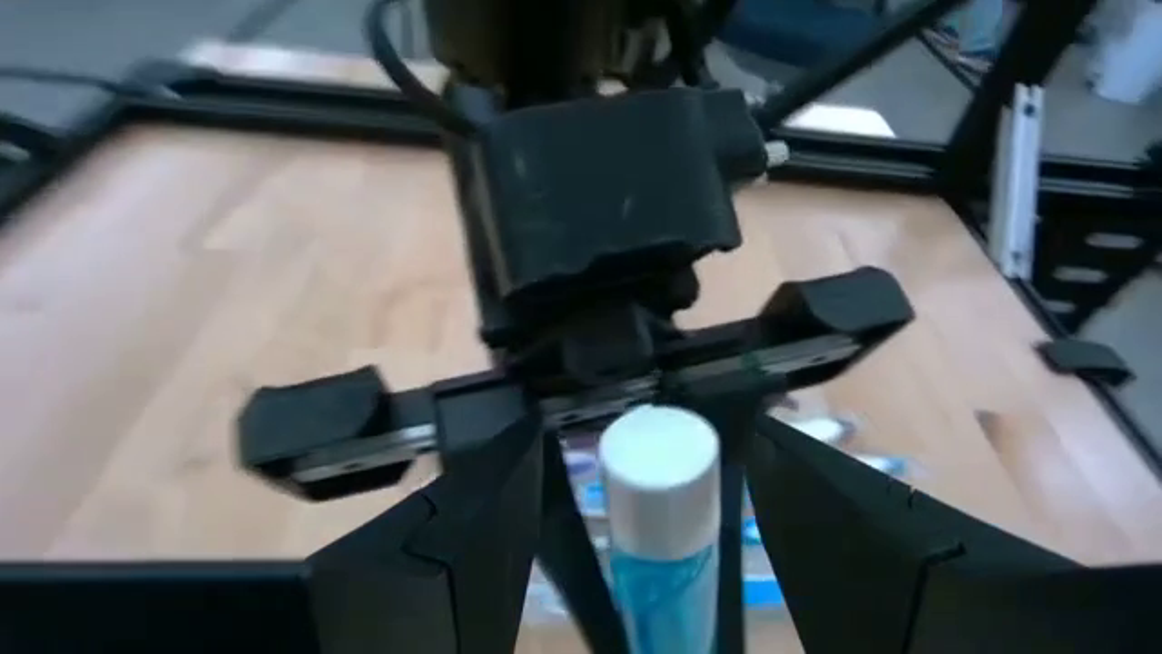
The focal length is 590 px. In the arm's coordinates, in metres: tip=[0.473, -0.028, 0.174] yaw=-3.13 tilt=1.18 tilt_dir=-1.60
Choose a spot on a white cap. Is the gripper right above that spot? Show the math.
White cap: at (659, 467)
Spot straight below the gripper: (635, 451)
Offset right in the picture ~ 0.004 m
Offset up in the picture ~ -0.004 m
Picture right, in the arm's axes = (cos(yaw), sin(yaw)) = (cos(-3.13), sin(-3.13)) = (-1.000, -0.012)
Picture up, in the arm's axes = (-sin(yaw), cos(yaw)) = (0.012, -1.000)
Move = offset right * picture right + offset up * picture up = 0.004 * (-1.000, -0.012) + (-0.004) * (0.012, -1.000) = (-0.004, 0.004) m
New position = tip + move = (0.473, -0.028) + (-0.004, 0.004) = (0.469, -0.024) m
Distance to move = sqrt((-0.004)**2 + 0.004**2) = 0.006 m
Lined up (within 0.02 m)? 0.006 < 0.02, so yes
